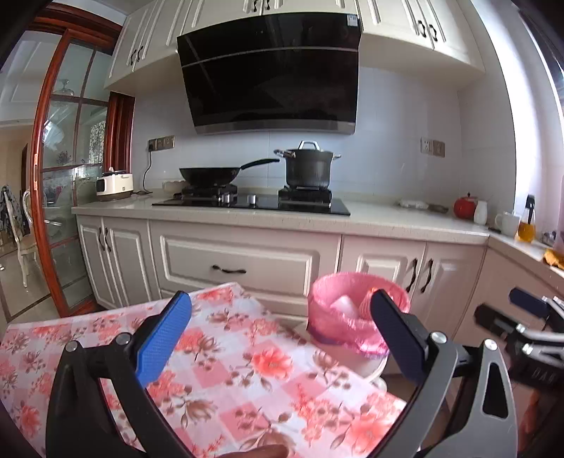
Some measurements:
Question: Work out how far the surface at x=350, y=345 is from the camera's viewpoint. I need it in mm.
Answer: 369 mm

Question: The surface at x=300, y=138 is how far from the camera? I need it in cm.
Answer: 113.4 cm

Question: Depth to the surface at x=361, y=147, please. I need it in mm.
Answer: 1084 mm

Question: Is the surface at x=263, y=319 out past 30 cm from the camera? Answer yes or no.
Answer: yes

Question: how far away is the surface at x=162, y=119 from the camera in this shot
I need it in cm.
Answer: 125.6 cm

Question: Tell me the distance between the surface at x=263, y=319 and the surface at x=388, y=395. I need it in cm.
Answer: 32.7 cm

